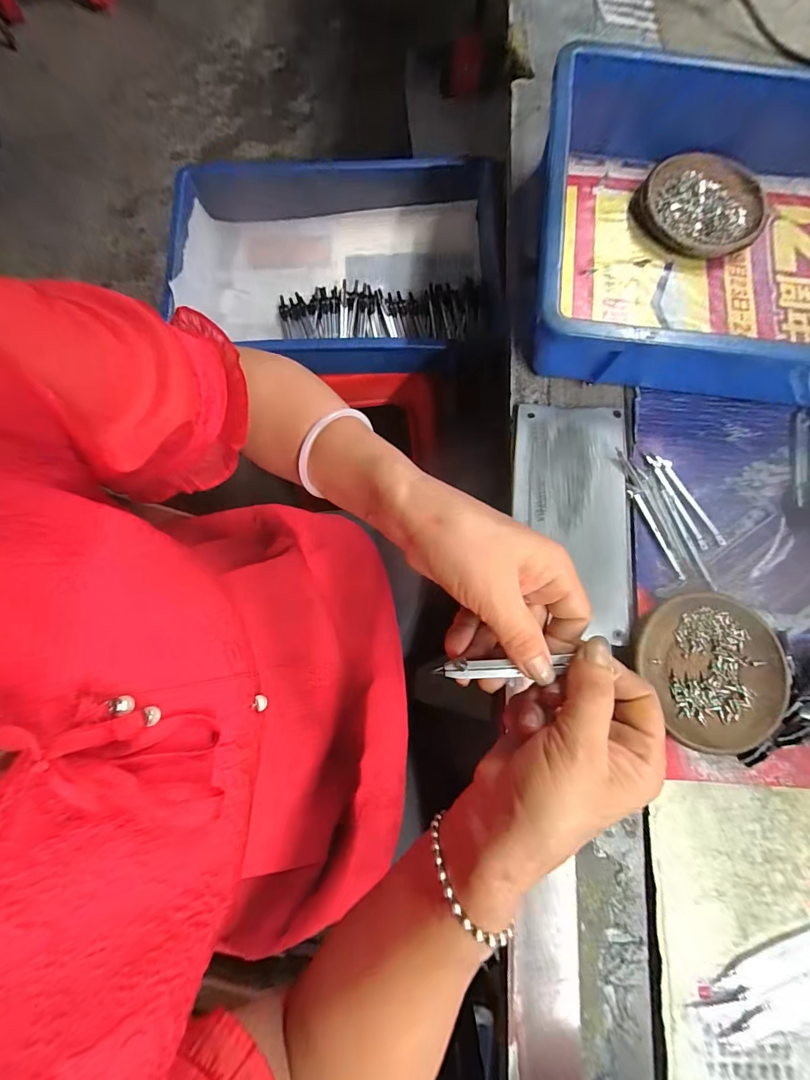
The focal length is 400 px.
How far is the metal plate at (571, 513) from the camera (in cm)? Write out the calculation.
Endpoints: (578, 408), (587, 637)
True span: about 19.2 cm
Apparent span = sqrt((587 - 578)^2 + (637 - 408)^2) = 229 px
Depth = focal length * true span / apparent span = 400 * 19.2 / 229 = 33.5 cm
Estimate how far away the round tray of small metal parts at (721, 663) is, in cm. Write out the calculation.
Endpoints: (712, 591), (712, 754)
True span: about 12.6 cm
Apparent span = 754 - 591 = 163 px
Depth = focal length * true span / apparent span = 400 * 12.6 / 163 = 30.9 cm
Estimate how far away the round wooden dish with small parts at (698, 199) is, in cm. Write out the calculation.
Endpoints: (629, 206), (765, 206)
True span: about 13.2 cm
Apparent span = 765 - 629 = 136 px
Depth = focal length * true span / apparent span = 400 * 13.2 / 136 = 38.8 cm
